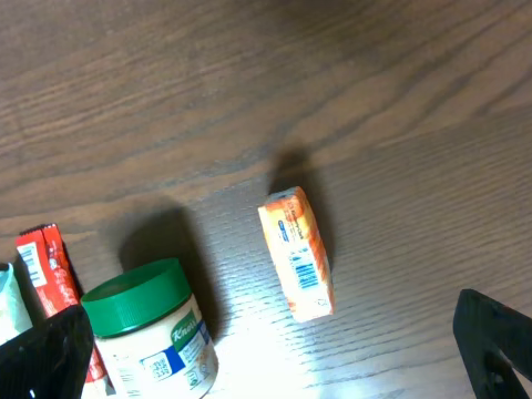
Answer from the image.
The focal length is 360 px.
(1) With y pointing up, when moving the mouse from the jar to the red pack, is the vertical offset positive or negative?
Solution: Positive.
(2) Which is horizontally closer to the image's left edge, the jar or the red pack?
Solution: The red pack.
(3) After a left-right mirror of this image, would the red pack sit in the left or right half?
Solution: Right.
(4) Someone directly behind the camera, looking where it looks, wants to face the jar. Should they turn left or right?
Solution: Left.
